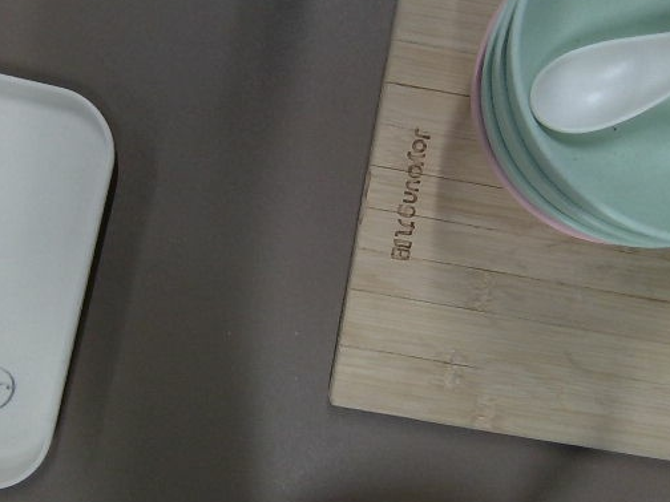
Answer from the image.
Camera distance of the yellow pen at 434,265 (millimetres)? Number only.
not visible
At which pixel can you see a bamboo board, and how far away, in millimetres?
529,291, 333 mm
